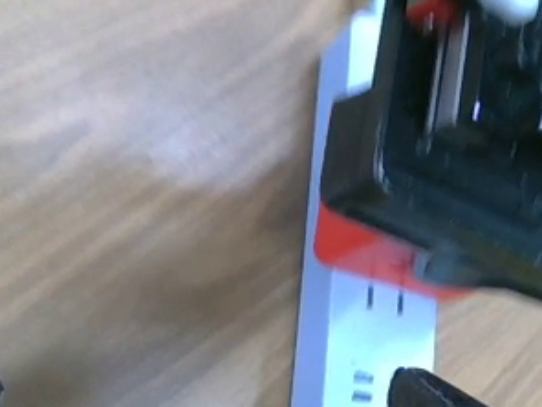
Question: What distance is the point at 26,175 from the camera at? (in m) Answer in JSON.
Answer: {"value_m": 0.234}

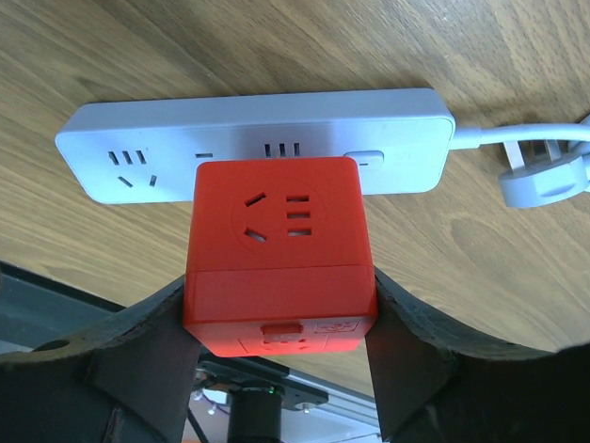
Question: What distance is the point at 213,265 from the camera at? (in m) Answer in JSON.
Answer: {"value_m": 0.115}

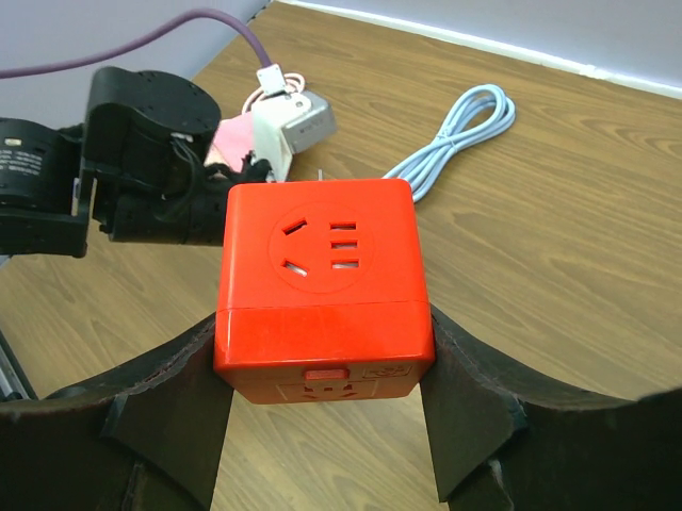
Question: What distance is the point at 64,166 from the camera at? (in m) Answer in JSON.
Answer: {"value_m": 0.266}

